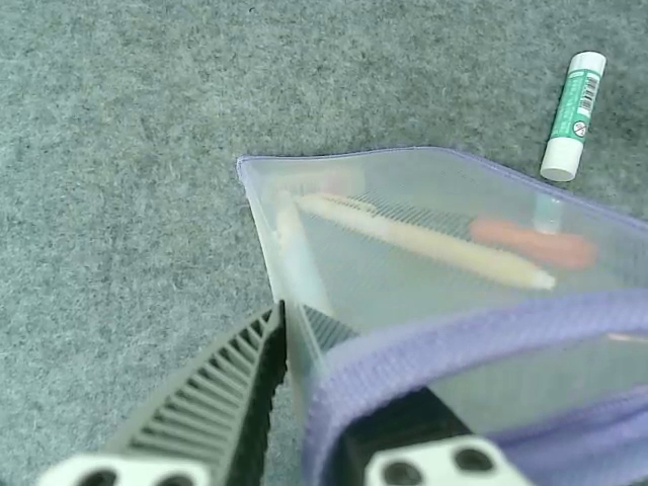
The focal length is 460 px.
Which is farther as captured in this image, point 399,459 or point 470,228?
point 470,228

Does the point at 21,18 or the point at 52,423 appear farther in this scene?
the point at 21,18

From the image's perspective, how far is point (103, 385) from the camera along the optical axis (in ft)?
0.84

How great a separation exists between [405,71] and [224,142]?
0.12m

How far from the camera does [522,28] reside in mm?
307

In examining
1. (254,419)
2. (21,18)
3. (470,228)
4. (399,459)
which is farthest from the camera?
(21,18)

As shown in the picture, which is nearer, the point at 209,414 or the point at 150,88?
the point at 209,414

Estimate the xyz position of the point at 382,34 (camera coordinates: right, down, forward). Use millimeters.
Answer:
(39, -134, 296)

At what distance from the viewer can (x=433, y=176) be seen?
0.26 m

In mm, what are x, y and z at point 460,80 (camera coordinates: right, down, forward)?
(90, -106, 298)

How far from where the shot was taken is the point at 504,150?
29.6cm

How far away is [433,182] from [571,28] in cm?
16.5

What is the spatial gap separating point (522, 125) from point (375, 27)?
11.5 cm

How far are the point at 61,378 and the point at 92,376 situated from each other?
0.02 meters

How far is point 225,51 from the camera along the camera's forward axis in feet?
0.93

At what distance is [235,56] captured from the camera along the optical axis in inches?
11.21

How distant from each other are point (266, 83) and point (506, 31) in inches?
6.46

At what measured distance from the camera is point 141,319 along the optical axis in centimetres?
26.2

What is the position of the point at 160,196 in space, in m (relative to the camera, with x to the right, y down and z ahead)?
(-0.095, -0.027, 0.270)

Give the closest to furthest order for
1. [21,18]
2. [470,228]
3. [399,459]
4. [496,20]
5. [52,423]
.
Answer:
[399,459] → [470,228] → [52,423] → [21,18] → [496,20]

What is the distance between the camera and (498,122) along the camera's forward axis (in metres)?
0.30

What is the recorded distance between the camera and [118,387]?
25.6cm

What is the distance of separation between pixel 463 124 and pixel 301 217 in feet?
0.47
